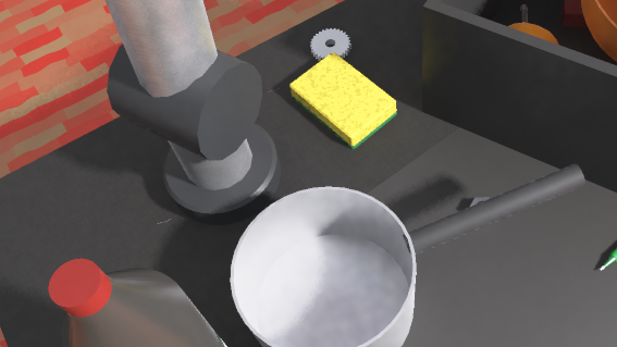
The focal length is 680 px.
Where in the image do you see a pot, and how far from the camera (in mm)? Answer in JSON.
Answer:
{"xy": [348, 273], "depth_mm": 710}

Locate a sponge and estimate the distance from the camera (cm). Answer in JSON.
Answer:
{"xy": [343, 100], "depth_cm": 80.4}

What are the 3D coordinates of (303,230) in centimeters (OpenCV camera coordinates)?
(-0.6, 6.0, 71.9)

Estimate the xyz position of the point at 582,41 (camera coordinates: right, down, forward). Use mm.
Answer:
(340, -164, 832)

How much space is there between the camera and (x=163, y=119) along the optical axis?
0.631 metres

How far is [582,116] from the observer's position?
2.164 feet

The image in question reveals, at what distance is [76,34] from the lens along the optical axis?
1881 mm

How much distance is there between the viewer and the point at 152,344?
0.435 metres

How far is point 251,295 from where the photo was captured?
688 mm

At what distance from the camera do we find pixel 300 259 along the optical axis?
727mm

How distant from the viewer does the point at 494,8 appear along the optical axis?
2.815 feet

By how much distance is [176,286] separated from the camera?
0.474 meters

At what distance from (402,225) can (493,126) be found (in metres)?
0.201
